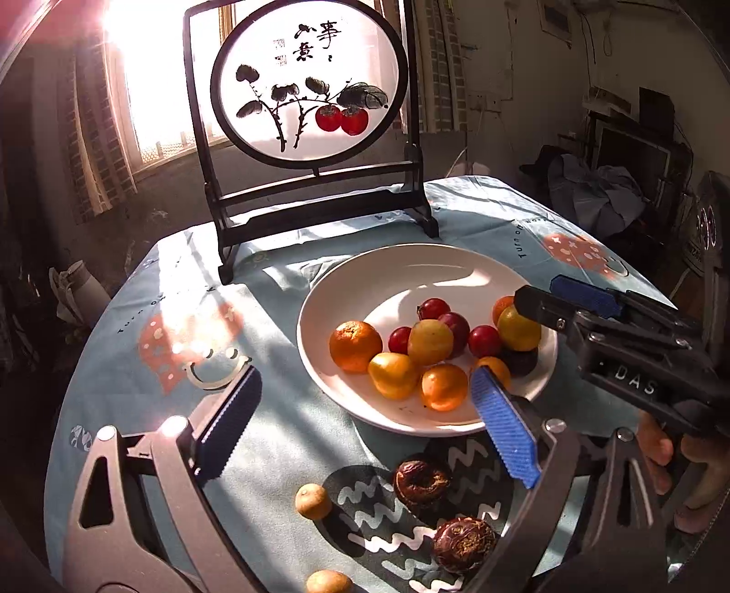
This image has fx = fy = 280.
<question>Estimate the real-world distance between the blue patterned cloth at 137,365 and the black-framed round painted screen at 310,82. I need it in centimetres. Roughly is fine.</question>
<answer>45</answer>
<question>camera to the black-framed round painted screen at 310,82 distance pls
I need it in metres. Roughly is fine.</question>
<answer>0.33</answer>
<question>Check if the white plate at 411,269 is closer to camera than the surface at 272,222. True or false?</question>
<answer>true</answer>
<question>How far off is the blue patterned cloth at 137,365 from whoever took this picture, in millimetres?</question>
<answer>248</answer>
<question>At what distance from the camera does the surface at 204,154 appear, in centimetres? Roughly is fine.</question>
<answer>34</answer>
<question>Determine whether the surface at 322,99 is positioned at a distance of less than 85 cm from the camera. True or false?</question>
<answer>true</answer>
